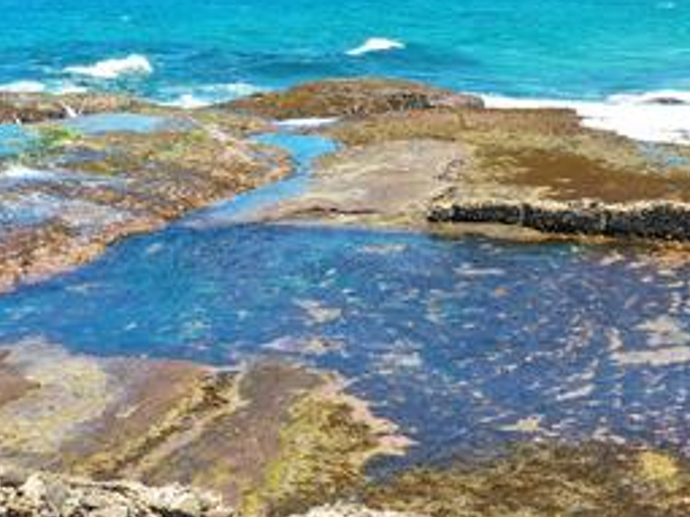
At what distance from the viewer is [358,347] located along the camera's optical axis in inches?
760

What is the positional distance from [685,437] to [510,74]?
167ft

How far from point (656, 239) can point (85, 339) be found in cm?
1381

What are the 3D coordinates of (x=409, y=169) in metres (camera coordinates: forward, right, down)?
(35.00, 2.10, -2.89)

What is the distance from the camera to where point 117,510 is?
1261 centimetres

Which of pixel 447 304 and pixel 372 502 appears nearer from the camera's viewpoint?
pixel 372 502

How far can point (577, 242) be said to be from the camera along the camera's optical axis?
26.3 meters

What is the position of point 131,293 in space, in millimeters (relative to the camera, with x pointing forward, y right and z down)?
(23098, -4577, 754)

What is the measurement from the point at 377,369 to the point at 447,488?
449 centimetres

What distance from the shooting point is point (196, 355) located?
1905cm

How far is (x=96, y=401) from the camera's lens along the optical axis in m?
16.9

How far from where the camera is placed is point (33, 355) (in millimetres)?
19086

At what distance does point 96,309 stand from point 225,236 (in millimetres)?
6266

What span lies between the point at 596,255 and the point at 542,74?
1588 inches

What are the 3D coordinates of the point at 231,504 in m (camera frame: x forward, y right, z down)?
(13.75, -1.45, 3.14)

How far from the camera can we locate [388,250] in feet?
85.1

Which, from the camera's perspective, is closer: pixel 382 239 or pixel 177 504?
pixel 177 504

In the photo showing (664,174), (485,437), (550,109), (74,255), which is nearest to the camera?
(485,437)

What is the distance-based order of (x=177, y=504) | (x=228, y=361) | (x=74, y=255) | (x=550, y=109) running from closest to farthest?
(x=177, y=504), (x=228, y=361), (x=74, y=255), (x=550, y=109)

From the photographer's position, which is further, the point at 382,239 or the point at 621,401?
the point at 382,239

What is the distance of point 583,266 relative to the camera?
952 inches

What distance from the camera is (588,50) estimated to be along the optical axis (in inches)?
3010

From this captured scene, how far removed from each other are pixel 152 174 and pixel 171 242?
261 inches
